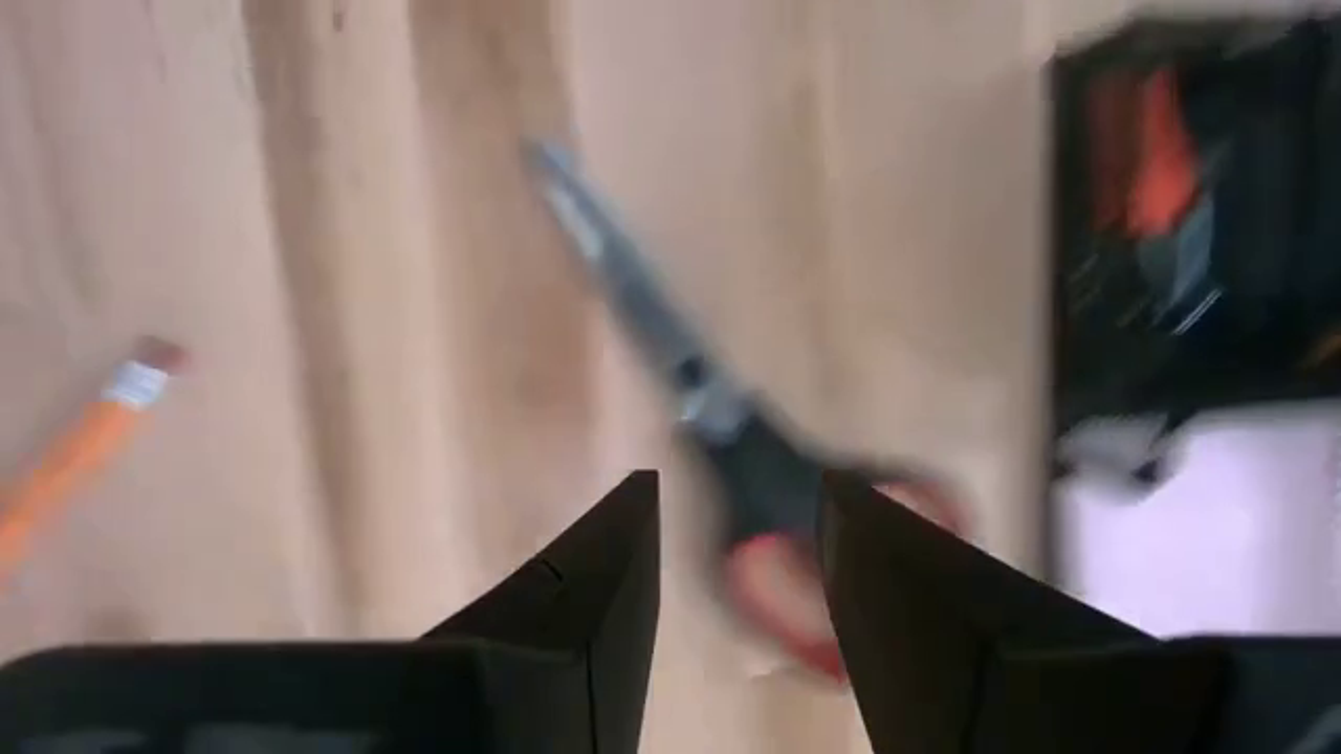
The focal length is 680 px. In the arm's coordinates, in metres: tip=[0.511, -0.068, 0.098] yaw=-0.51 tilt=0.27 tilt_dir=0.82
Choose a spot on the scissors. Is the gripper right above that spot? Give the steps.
Scissors: at (765, 468)
Where the gripper would land: (698, 411)
Offset right in the image ≈ 0.020 m
Offset up in the image ≈ -0.016 m
Image right, in the arm's axes = (cos(yaw), sin(yaw)) = (cos(-0.51), sin(-0.51)) = (0.873, -0.488)
Image up, in the arm's axes = (-sin(yaw), cos(yaw)) = (0.488, 0.873)
Move = offset right × image right + offset up × image up = 0.020 × (0.873, -0.488) + (-0.016) × (0.488, 0.873) = (0.010, -0.024) m
Goal = tip + move = (0.511, -0.068) + (0.010, -0.024) = (0.521, -0.092) m
Distance to move = √(0.010² + (-0.024)²) = 0.026 m
Lined up (within 0.02 m)? 0.026 ≥ 0.02, so no
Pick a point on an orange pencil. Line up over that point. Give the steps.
Orange pencil: at (91, 440)
Where the gripper would land: (698, 411)
Offset right in the image ≈ -0.172 m
Offset up in the image ≈ -0.007 m
Image right, in the arm's axes = (cos(yaw), sin(yaw)) = (cos(-0.51), sin(-0.51)) = (0.873, -0.488)
Image up, in the arm's axes = (-sin(yaw), cos(yaw)) = (0.488, 0.873)
Move = offset right × image right + offset up × image up = -0.172 × (0.873, -0.488) + (-0.007) × (0.488, 0.873) = (-0.154, 0.078) m
Goal = tip + move = (0.511, -0.068) + (-0.154, 0.078) = (0.357, 0.010) m
Distance to move = √((-0.154)² + 0.078²) = 0.173 m
Lined up to begin with (within 0.02 m)? 0.173 ≥ 0.02, so no
